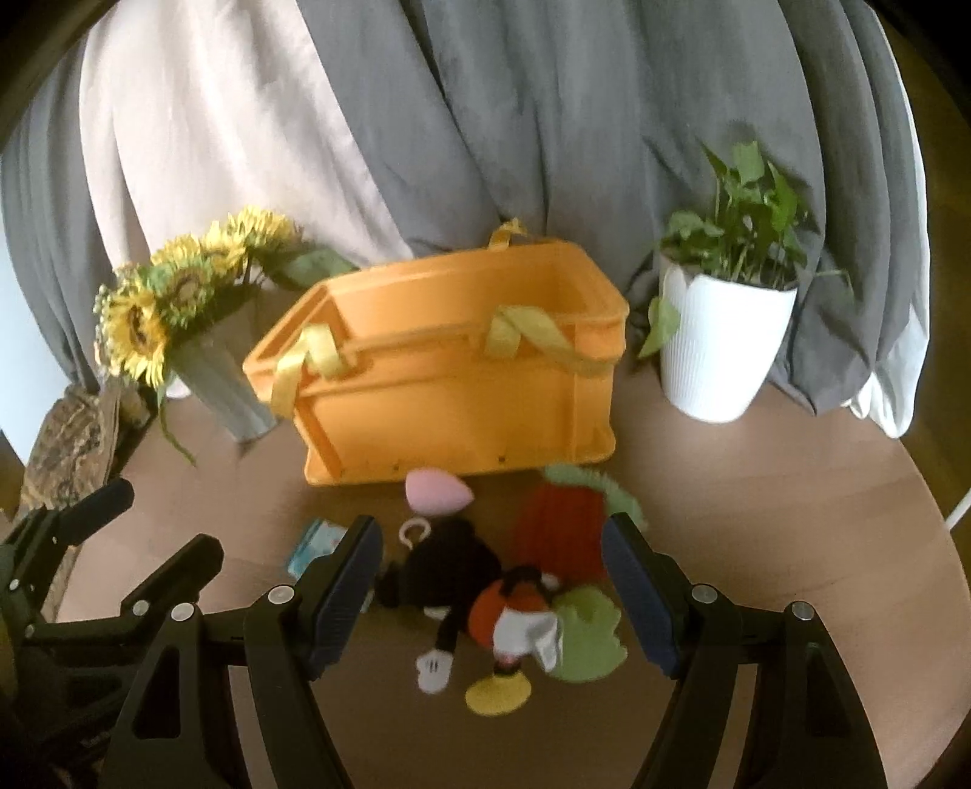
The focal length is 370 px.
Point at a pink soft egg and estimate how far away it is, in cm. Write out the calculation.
Pixel: (434, 490)
Endpoints: (406, 492), (472, 492)
Apparent size = 472 - 406 = 66 px
Real size ≈ 5.2 cm
Depth = focal length * real size / apparent size = 370 * 5.2 / 66 = 29.2 cm
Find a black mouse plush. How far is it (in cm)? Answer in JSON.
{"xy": [480, 601], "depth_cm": 17.7}
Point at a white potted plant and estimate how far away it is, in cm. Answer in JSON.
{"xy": [723, 340], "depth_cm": 26.8}
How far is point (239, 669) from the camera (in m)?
0.193
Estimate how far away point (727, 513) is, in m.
0.258
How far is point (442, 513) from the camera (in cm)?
28.7
